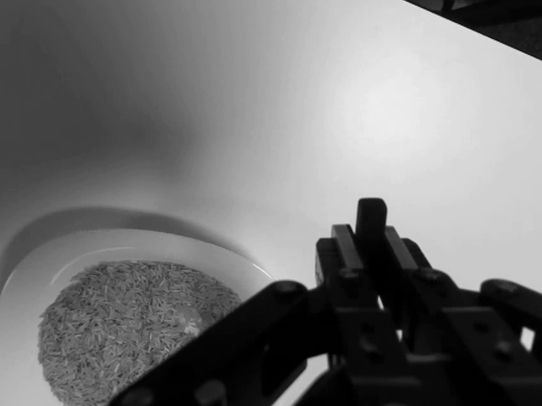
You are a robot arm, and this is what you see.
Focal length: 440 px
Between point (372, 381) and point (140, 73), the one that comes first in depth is point (372, 381).
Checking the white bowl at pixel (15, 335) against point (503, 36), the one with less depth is the white bowl at pixel (15, 335).
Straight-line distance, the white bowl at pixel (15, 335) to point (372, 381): 313 millimeters.
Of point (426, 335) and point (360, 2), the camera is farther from point (360, 2).
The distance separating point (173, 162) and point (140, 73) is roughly 64 millimeters.
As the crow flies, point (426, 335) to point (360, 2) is 258 millimeters.
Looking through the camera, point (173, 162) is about 319 millimeters away.
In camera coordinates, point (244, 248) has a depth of 343 millimeters.
